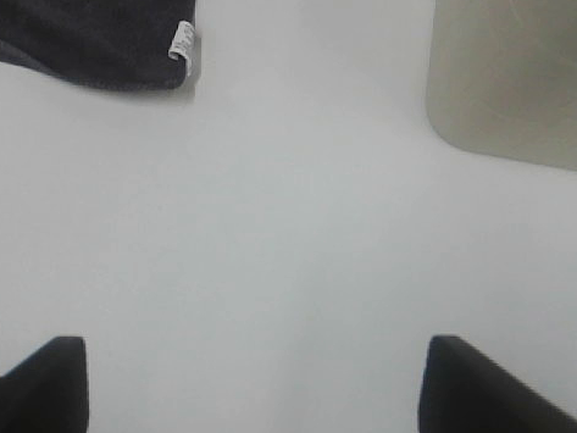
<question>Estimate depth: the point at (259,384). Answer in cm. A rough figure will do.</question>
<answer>Depth: 33 centimetres.</answer>
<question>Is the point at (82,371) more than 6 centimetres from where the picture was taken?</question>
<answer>Yes</answer>
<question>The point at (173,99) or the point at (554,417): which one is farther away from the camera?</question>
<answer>The point at (173,99) lies farther out.</answer>
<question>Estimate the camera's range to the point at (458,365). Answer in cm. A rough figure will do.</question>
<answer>That's 11 centimetres.</answer>
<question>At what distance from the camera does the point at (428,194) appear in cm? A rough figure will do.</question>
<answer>Around 37 centimetres.</answer>
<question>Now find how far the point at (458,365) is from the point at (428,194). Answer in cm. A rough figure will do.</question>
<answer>About 27 centimetres.</answer>
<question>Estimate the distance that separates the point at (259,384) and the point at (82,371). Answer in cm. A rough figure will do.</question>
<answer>Just about 23 centimetres.</answer>
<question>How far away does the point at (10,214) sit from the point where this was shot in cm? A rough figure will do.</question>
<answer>Roughly 34 centimetres.</answer>
